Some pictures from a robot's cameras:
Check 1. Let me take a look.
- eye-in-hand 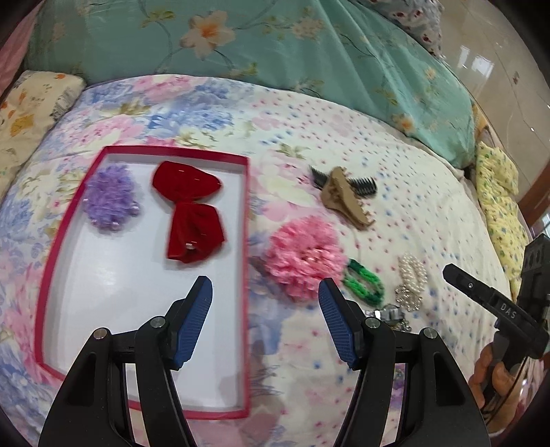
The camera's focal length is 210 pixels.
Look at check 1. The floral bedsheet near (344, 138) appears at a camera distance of 42.5cm.
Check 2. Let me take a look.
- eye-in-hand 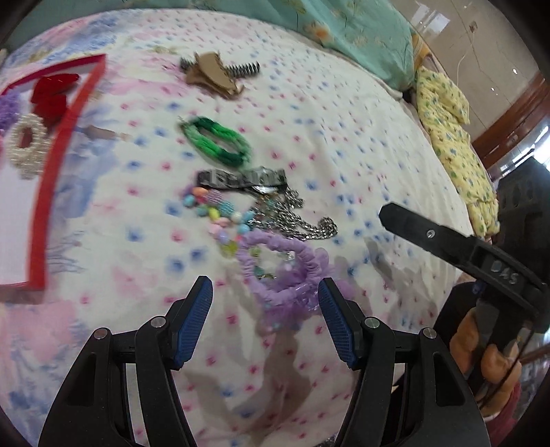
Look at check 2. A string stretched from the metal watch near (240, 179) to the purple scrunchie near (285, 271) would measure 9.5cm.
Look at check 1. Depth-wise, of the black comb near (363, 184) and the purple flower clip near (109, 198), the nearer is the purple flower clip.
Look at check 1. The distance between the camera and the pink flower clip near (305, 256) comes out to 21.2cm.
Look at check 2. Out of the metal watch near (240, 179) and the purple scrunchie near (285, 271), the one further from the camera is the metal watch.
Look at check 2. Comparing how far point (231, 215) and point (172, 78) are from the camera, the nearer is point (231, 215).
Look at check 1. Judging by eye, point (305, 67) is 36.2cm from the camera.
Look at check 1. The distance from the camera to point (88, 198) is 17.7cm.
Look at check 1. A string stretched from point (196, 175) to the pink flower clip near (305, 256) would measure 15.8cm.
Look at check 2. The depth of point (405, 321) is 16.8cm.
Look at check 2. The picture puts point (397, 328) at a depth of 16.2cm.
